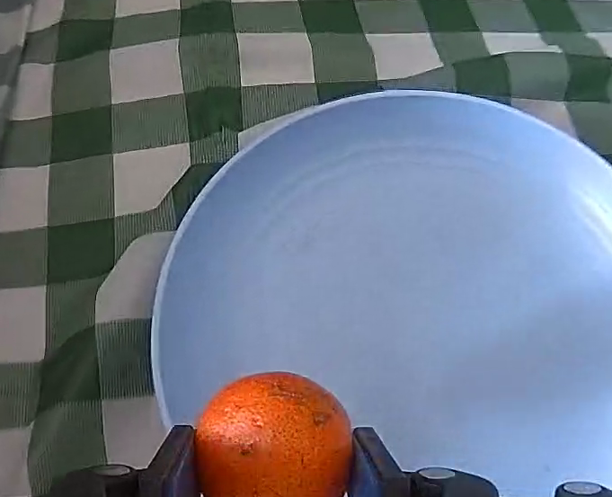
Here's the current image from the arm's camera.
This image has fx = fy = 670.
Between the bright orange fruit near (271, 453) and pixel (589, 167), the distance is 19 cm.
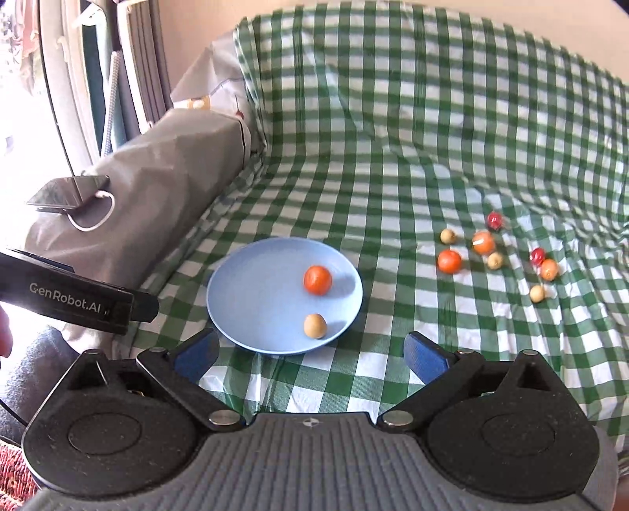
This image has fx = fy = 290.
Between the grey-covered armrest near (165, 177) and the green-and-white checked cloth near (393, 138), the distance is 48 cm.
